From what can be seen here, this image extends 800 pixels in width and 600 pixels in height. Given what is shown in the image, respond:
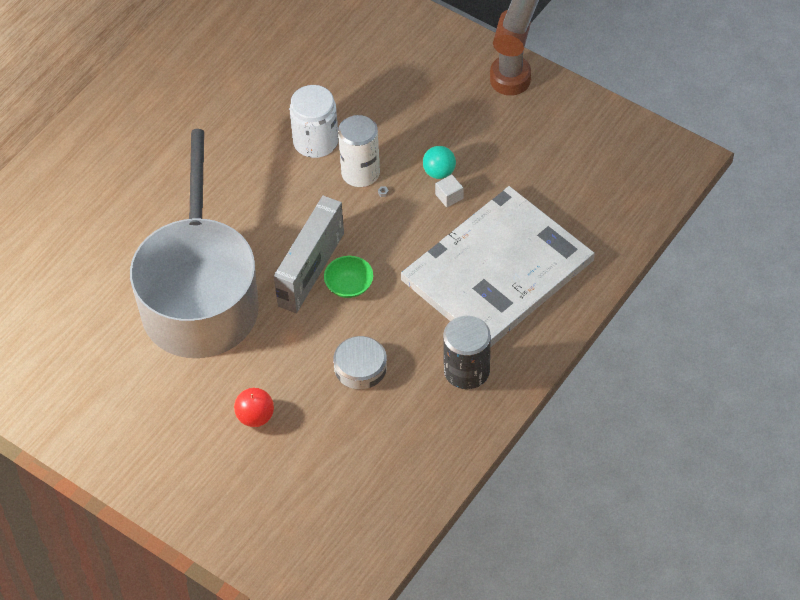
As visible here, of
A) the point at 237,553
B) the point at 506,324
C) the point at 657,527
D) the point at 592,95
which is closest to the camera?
the point at 237,553

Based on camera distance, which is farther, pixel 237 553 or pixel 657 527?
pixel 657 527

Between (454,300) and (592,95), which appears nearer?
(454,300)

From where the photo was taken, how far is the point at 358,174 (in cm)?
338.5

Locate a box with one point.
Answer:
[309,254]

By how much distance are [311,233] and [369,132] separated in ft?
0.685

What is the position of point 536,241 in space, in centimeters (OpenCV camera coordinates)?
(22.7, -9.7, 331.8)

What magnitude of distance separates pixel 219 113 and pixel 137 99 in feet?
0.498

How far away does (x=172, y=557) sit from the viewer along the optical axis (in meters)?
2.468

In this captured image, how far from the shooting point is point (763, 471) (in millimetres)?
4128

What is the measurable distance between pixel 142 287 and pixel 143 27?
23.48 inches

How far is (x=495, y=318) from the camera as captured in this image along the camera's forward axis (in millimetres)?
3234

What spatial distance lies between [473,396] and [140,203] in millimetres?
686

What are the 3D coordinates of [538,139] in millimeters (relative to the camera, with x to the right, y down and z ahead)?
(241, -279, 3469)

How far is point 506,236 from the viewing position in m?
3.325

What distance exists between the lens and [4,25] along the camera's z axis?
10.700 ft

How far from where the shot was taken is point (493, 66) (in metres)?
3.519

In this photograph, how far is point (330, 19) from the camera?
3.638 m
